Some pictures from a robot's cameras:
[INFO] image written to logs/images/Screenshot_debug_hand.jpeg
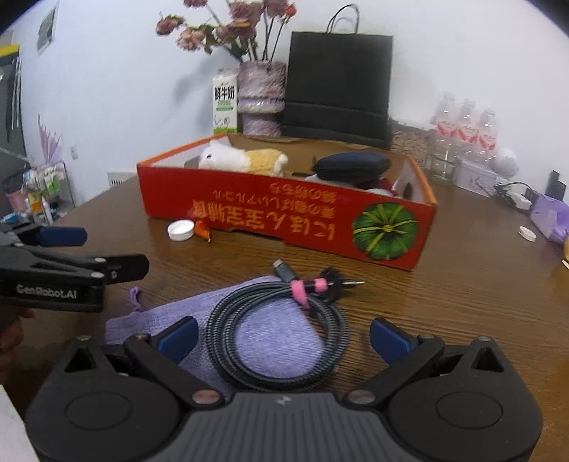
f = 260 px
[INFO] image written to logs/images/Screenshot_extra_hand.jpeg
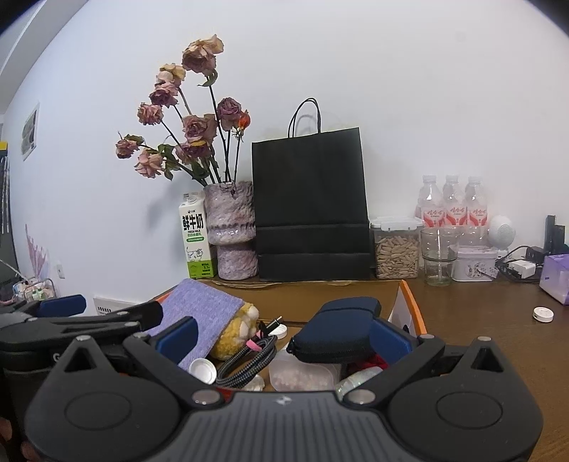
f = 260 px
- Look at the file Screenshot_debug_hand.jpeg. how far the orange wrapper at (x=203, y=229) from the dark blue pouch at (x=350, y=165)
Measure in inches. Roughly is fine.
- About 7 inches apart.
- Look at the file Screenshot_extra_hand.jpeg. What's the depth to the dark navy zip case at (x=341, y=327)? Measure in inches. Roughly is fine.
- Around 9 inches.
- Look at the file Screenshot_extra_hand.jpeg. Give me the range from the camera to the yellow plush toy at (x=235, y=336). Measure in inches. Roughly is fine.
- That's 12 inches.
